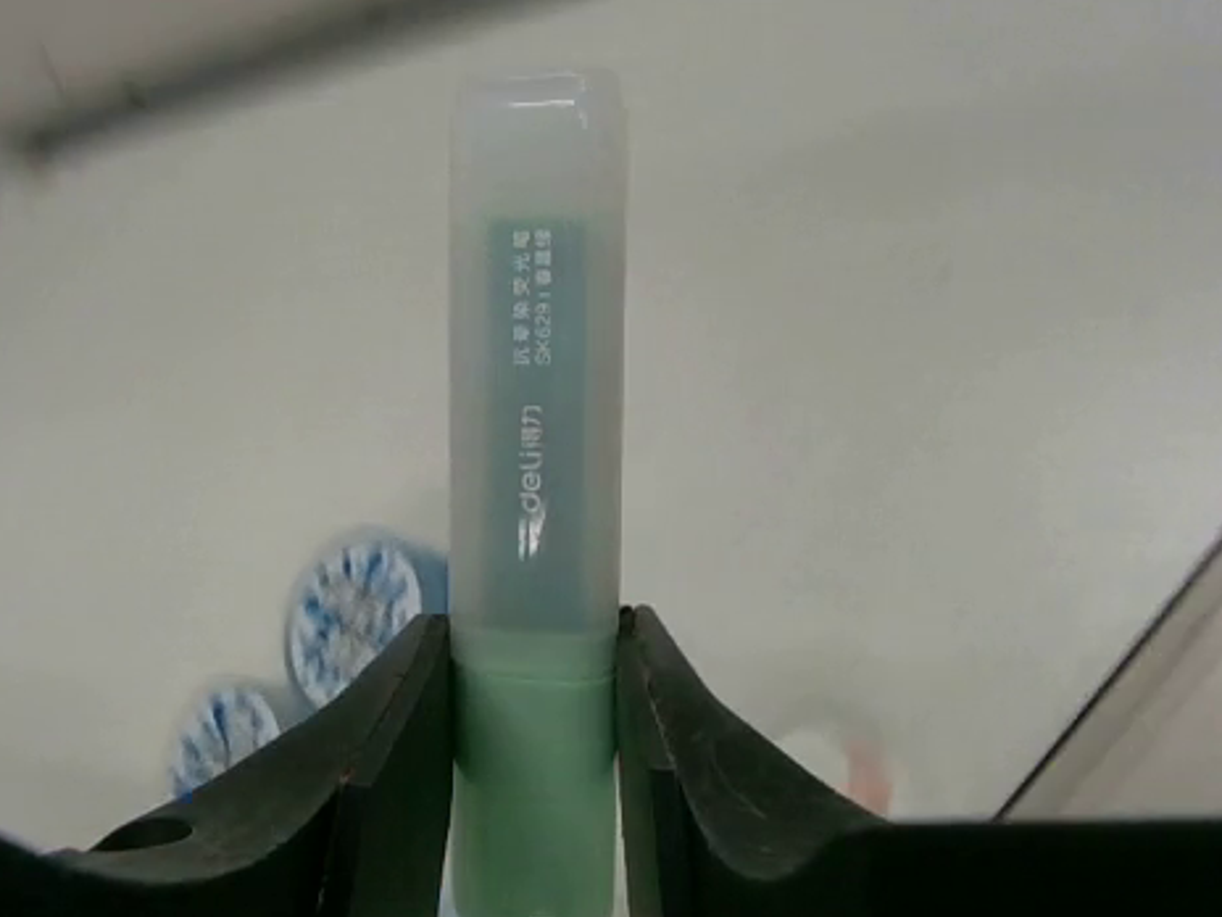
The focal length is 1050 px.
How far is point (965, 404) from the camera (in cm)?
32.5
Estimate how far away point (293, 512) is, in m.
0.469
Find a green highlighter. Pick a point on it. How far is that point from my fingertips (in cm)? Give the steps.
Where the fingertips would meet: pixel (540, 630), depth ≈ 14.9 cm
Green highlighter: pixel (538, 138), depth ≈ 12.7 cm
Forward = object depth - fingertip depth = 12.7 - 14.9 = -2.2 cm
Right of the fingertips ≈ 0.1 cm
Down from the fingertips ≈ -6.3 cm
Straight-line distance = √(forward² + right² + down²) = √((-2.2)² + 0.1² + (-6.3)²) = 6.7 cm
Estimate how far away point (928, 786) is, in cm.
30.2
